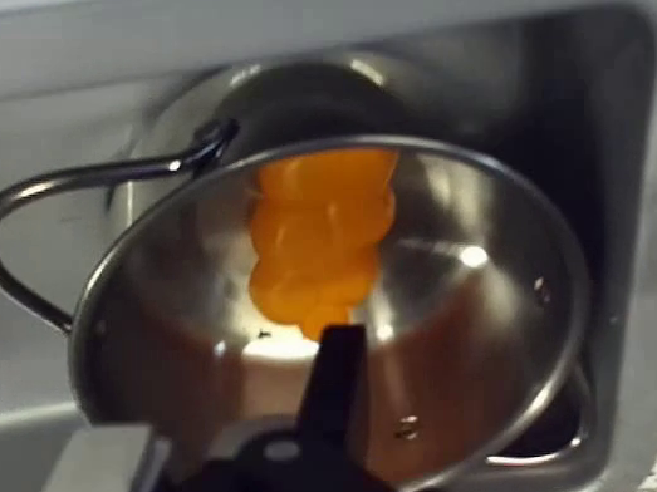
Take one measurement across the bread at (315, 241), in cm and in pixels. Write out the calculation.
Actual size: about 3.3 cm
Endpoints: (250, 237), (379, 245)
Size in the image = sqrt((379 - 250)^2 + (245 - 237)^2) = 129 px
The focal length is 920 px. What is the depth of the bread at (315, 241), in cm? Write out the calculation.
Depth = focal length * actual size / size in the image = 920 * 3.3 / 129 = 23.5 cm
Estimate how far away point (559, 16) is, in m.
0.195
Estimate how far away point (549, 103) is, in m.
0.222
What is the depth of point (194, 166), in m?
0.200
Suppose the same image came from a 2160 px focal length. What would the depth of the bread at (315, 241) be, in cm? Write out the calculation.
Depth = focal length * actual size / size in the image = 2160 * 3.3 / 129 = 55.3 cm
